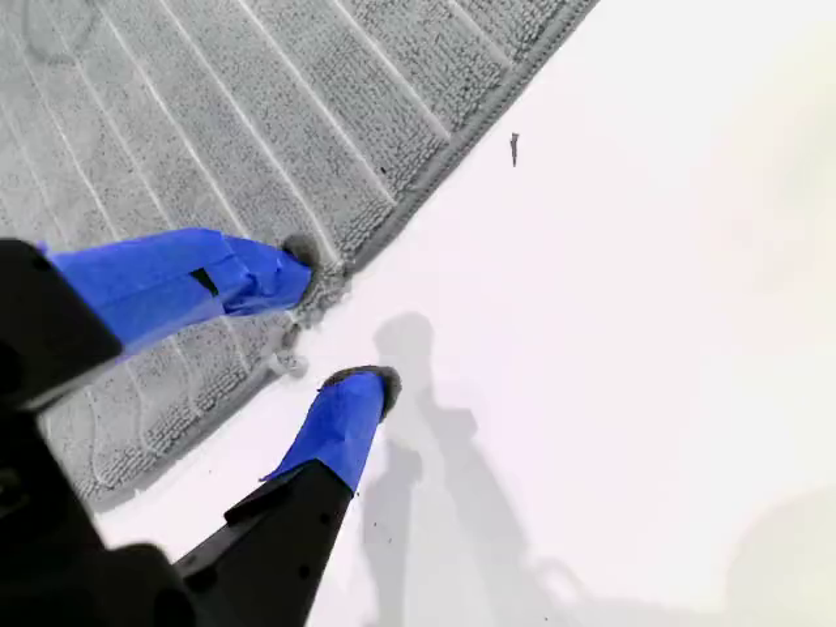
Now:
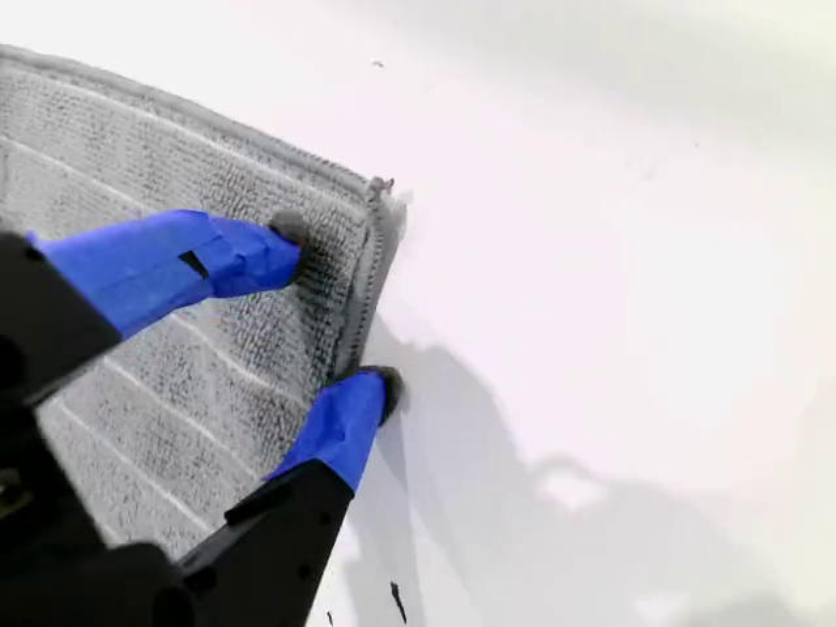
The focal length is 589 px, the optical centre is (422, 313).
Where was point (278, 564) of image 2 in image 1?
on the gripper
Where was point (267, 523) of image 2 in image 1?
on the gripper
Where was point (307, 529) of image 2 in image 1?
on the gripper
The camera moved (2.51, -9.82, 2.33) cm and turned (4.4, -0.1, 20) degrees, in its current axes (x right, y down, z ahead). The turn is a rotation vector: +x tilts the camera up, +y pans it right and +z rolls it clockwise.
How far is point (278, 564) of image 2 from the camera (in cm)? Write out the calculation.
In image 1: it moves with the camera, so can't triangulate
Depth: about 8.2 cm
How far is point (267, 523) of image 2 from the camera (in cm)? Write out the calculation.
In image 1: it moves with the camera, so can't triangulate
Depth: about 8.4 cm
